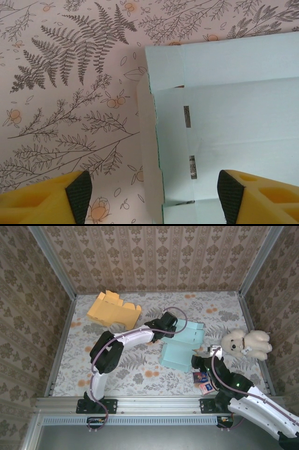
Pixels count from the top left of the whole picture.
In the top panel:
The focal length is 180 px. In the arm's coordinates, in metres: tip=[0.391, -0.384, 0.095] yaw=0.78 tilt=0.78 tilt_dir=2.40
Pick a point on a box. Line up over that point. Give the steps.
Box: pixel (233, 117)
Going straight down, the gripper lands at: (158, 176)
Error right in the picture ≈ 0.073 m
Error up in the picture ≈ 0.053 m
Picture right, in the arm's axes = (cos(yaw), sin(yaw)) = (cos(0.78), sin(0.78)) = (0.711, 0.703)
Picture up, in the arm's axes = (-sin(yaw), cos(yaw)) = (-0.703, 0.711)
Move = error right × picture right + error up × picture up = 0.073 × (0.711, 0.703) + 0.053 × (-0.703, 0.711) = (0.015, 0.089) m
Target = tip + move = (0.391, -0.384) + (0.015, 0.089) = (0.406, -0.295) m
Distance to move = √(0.015² + 0.089²) = 0.090 m
Lined up to begin with (within 0.02 m)? 0.090 ≥ 0.02, so no
